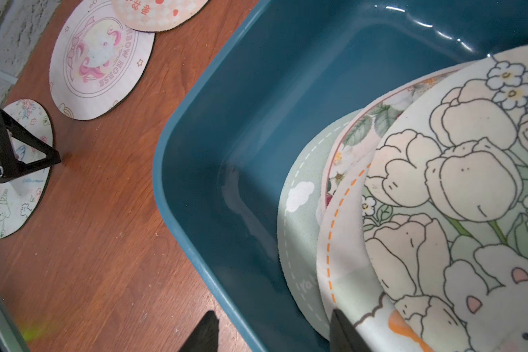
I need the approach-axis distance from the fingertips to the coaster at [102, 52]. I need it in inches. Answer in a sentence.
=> The approach-axis offset between the TCP and the coaster at [102, 52] is 9.9 in.
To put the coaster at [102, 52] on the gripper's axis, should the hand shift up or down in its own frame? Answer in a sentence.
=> To aim directly at the coaster at [102, 52], the end effector must shift, in its own frame, up.
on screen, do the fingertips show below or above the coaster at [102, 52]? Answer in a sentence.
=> The fingertips appear below the coaster at [102, 52] in the photo.
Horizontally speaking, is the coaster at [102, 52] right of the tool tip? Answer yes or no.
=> No.
